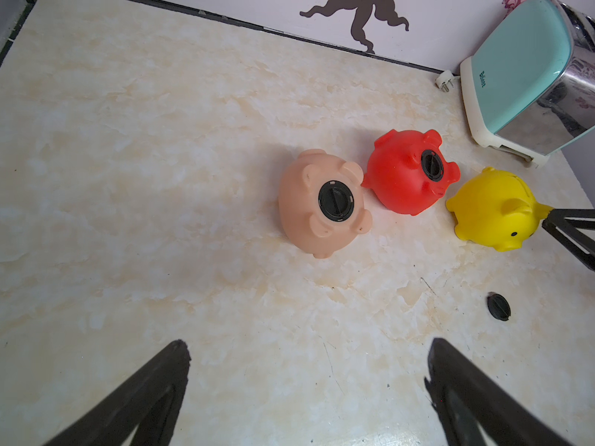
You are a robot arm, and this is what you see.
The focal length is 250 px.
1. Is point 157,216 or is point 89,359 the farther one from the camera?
point 157,216
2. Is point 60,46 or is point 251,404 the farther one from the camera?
point 60,46
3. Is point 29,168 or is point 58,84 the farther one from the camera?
point 58,84
